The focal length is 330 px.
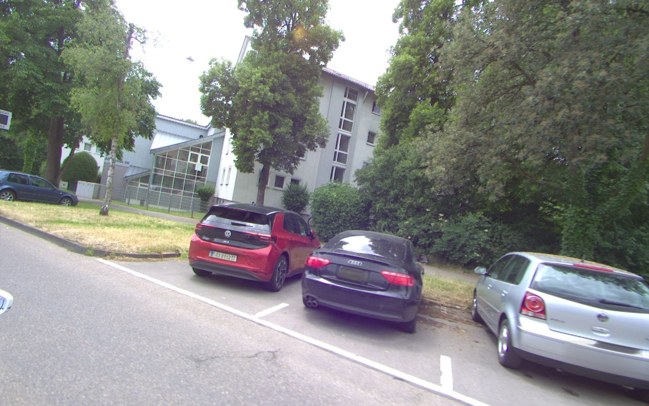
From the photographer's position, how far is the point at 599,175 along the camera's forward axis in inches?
303

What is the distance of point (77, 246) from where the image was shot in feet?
22.5

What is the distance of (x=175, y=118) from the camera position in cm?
3628

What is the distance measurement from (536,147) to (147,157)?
37547 mm

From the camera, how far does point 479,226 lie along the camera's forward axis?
43.5 feet

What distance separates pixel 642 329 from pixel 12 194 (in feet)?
67.0

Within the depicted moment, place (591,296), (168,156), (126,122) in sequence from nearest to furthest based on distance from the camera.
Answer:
1. (591,296)
2. (126,122)
3. (168,156)

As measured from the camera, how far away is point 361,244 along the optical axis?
5304mm

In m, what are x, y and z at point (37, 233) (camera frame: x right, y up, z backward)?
(-6.80, -0.49, -7.86)

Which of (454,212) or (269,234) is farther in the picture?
(454,212)

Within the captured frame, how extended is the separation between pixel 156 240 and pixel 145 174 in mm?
28299

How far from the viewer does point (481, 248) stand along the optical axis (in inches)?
515

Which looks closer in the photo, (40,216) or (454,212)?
(40,216)

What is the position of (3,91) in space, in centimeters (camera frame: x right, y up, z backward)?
(-1734, 623, -1792)

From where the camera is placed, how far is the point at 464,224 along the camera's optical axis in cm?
1361

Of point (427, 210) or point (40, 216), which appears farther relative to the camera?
point (427, 210)

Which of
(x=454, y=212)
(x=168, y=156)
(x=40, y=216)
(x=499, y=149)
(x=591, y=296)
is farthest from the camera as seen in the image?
(x=168, y=156)

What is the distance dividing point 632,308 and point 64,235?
9954 millimetres

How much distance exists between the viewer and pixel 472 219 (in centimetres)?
1333

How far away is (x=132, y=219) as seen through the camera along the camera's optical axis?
554 inches

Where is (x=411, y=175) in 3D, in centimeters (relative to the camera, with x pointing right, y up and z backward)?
(370, 155, -1449)

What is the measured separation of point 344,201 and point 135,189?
25.9 m

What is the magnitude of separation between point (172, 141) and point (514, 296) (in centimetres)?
3595
